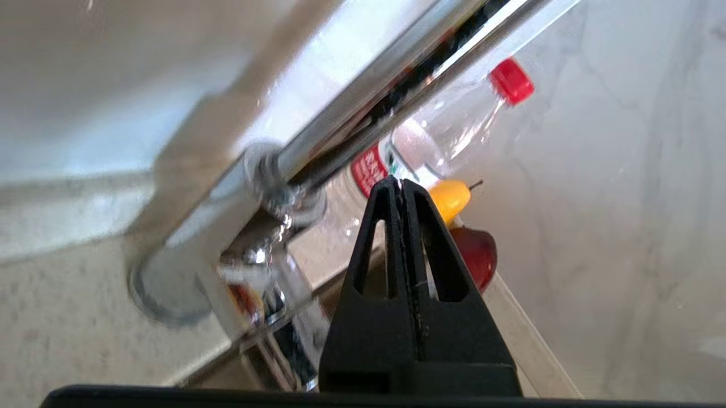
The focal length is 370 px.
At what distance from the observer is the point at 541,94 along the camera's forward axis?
1.370 feet

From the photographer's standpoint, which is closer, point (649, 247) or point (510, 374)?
point (510, 374)

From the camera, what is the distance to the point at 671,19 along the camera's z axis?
0.35m

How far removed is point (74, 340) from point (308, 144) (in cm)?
13.8

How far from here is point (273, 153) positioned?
153mm

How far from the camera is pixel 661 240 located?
0.39 meters

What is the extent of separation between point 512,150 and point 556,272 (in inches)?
6.33

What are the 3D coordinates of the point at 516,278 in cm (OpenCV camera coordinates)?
(20.0, 9.5, 47.3)

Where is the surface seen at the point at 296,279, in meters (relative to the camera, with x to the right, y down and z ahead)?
(-0.031, 0.034, 0.170)

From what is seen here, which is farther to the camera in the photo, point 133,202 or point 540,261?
point 540,261

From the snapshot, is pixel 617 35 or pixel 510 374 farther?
pixel 617 35

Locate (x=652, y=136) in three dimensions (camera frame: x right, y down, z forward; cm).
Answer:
(30.5, -7.2, 37.8)

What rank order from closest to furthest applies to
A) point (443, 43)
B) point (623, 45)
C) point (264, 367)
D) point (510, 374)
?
point (510, 374), point (443, 43), point (264, 367), point (623, 45)

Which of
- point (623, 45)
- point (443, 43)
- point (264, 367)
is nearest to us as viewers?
point (443, 43)

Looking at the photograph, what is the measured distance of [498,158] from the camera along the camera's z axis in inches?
17.86

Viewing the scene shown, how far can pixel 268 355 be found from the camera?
15.5 cm

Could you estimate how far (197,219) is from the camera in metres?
0.17

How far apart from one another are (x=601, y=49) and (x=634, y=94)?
2.30 inches

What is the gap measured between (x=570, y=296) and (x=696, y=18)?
1.034 feet

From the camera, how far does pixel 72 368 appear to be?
156 millimetres

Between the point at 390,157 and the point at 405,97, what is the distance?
0.512ft

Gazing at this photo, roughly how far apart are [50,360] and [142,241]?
0.07 m

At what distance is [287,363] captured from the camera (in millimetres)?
154
